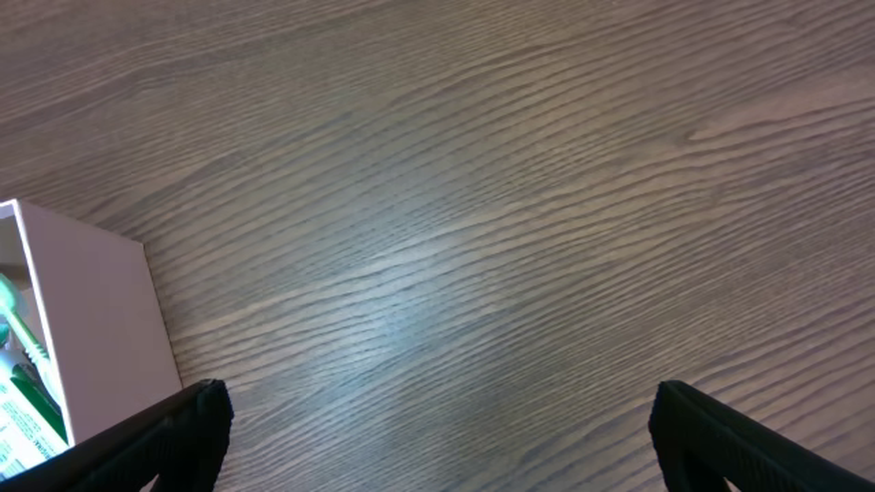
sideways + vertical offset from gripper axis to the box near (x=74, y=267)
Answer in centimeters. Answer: 20.4 centimeters to the left and 4.4 centimeters down
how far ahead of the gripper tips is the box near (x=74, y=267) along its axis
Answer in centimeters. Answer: about 14.7 centimeters
